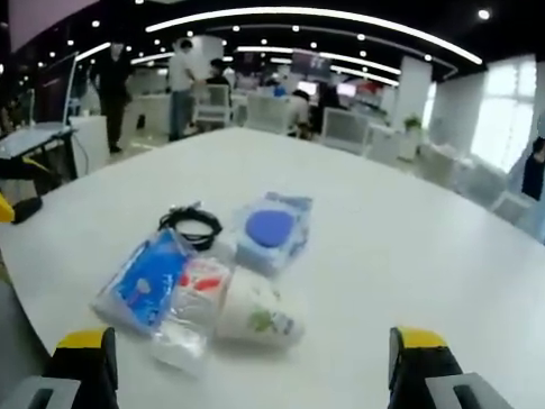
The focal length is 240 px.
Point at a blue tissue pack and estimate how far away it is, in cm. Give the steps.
Position in the image: (273, 225)
Endpoints: (237, 230), (306, 238)
Apparent span = √((306 − 237)² + (238 − 230)²) = 69 px
Actual span ≈ 11.7 cm
Depth = focal length × actual span ÷ apparent span = 240 × 11.7 ÷ 69 = 40.7 cm
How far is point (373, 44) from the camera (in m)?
3.749
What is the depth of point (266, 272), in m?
0.323
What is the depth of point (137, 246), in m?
0.345
